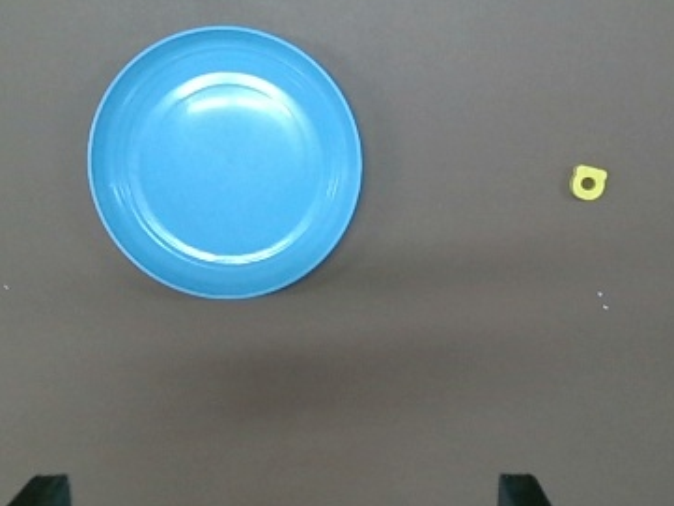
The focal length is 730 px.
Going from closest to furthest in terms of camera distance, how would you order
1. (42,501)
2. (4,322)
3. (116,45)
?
(42,501)
(116,45)
(4,322)

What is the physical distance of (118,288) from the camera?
559 mm

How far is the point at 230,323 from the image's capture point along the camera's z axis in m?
0.57

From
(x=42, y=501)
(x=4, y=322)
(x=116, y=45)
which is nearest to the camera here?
(x=42, y=501)

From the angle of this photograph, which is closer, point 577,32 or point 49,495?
point 49,495

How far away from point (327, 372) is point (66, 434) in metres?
0.21

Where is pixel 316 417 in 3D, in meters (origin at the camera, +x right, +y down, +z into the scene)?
(-0.016, 0.130, 0.582)

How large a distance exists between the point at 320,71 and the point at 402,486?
33.5 centimetres

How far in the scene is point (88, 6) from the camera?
518 millimetres

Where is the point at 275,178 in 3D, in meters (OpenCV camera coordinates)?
(-0.046, -0.056, 0.536)

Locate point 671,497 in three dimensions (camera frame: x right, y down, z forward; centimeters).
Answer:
(27.4, 20.0, 60.1)

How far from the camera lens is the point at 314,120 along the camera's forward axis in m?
0.53

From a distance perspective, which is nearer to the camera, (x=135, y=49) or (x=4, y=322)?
(x=135, y=49)

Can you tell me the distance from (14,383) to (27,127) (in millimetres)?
201

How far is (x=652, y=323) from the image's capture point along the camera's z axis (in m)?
0.57

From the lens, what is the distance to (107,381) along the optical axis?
0.57m

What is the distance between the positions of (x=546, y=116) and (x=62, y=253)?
1.253ft

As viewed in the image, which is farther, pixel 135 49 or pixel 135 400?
pixel 135 400

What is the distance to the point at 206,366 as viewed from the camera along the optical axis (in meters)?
0.57

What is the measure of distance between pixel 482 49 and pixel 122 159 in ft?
0.91

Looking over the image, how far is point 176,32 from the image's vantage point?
524 millimetres

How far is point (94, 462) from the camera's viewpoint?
0.58 meters

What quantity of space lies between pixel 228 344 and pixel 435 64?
0.27 metres
